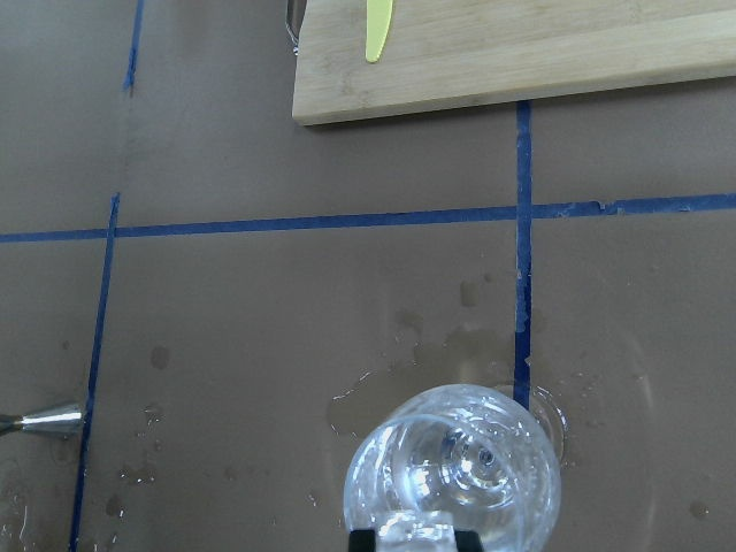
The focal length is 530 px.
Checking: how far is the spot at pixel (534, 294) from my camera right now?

0.365 metres

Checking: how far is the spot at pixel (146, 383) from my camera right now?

0.486 metres

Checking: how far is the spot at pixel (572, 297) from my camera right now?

0.355 metres

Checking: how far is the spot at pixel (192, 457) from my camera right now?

0.454 metres

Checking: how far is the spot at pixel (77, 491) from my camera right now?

0.499 metres

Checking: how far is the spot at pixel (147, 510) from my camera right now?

0.464 metres

